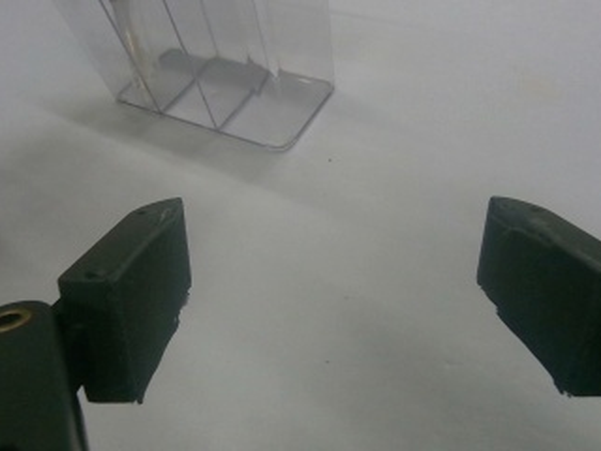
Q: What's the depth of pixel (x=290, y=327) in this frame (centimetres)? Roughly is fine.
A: About 15 cm
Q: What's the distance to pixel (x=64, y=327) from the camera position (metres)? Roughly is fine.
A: About 0.07 m
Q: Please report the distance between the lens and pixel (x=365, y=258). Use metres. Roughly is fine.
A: About 0.16 m
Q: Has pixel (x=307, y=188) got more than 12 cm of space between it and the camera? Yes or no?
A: Yes
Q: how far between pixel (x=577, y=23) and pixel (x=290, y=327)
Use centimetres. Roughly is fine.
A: About 24 cm
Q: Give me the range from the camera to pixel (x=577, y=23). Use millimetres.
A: About 234 mm
